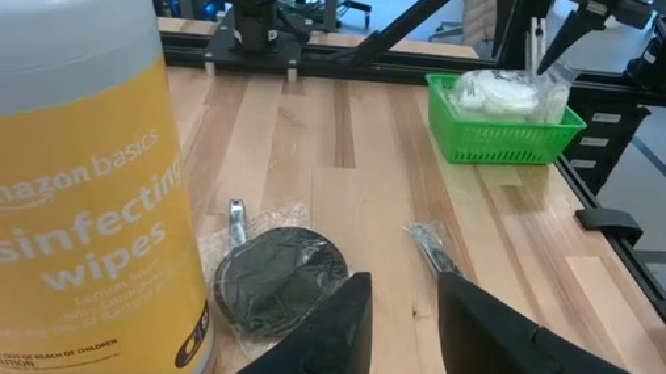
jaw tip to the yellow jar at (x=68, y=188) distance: 4in
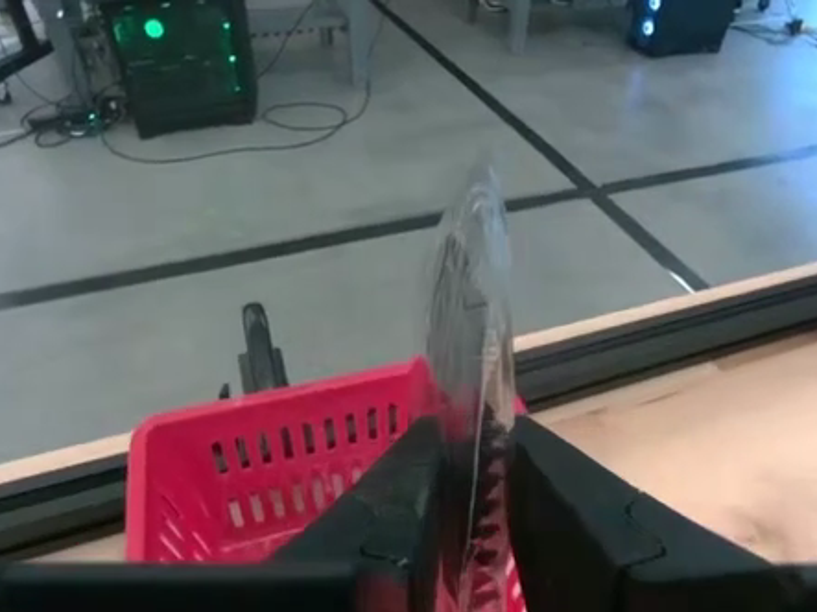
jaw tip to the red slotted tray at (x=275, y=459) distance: 4in
